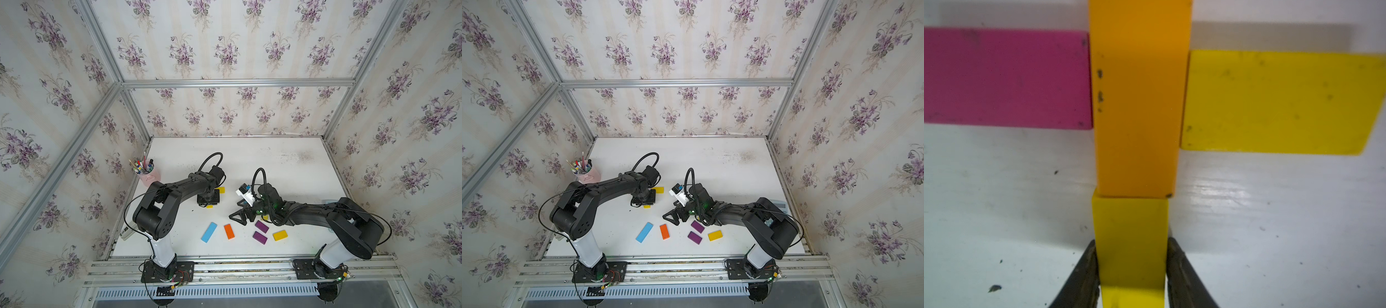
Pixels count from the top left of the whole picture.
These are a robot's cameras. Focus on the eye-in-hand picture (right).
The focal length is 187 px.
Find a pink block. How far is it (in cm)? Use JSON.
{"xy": [997, 78], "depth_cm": 5.9}
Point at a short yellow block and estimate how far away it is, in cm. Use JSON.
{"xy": [1131, 238], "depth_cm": 7.7}
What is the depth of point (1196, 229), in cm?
9.2
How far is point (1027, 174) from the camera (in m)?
0.086
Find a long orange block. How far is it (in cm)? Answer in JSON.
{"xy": [1138, 93], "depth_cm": 5.9}
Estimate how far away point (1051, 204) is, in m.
0.091
